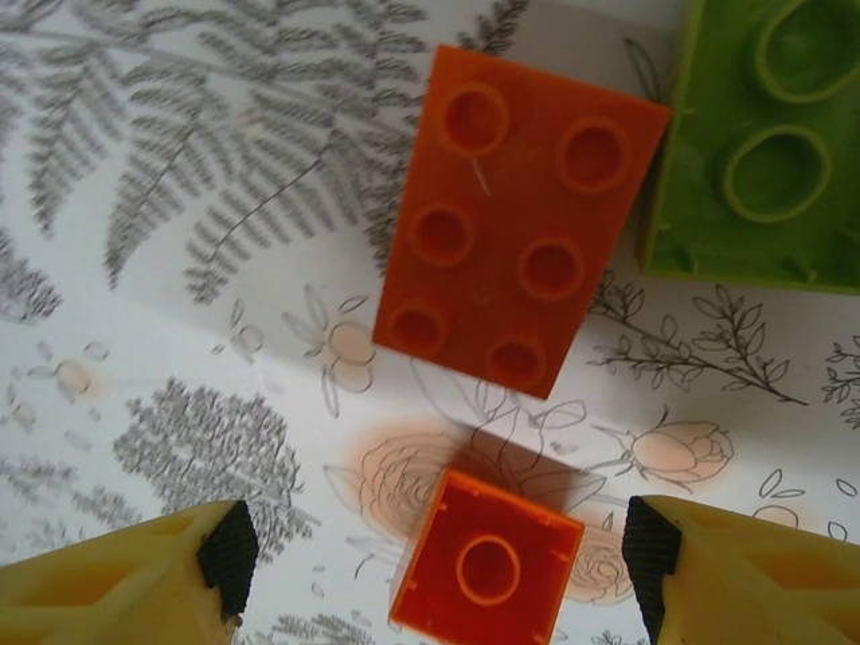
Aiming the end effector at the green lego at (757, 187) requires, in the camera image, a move up.
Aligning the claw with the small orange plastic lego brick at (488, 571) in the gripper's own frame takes 1 cm right and 2 cm down.
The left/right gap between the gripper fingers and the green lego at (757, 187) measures 5 cm right.
